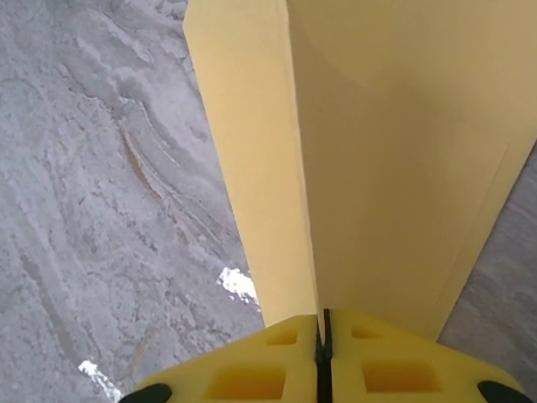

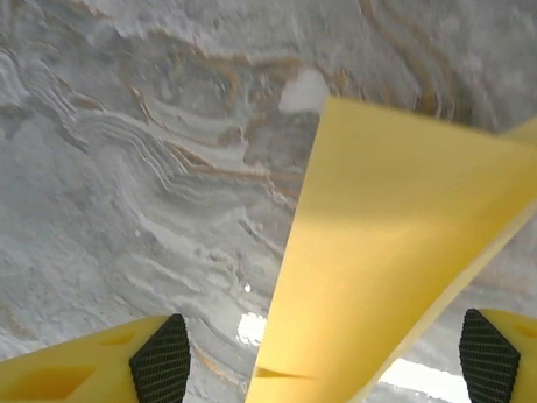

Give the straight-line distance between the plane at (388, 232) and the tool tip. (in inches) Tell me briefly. Something like 2.6 inches.
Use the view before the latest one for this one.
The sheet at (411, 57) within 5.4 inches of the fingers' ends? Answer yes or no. Yes.
